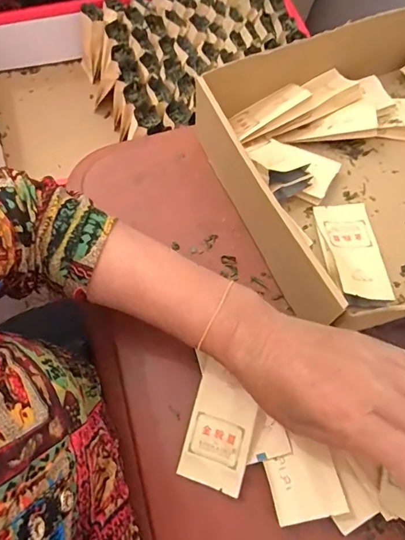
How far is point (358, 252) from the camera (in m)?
0.39
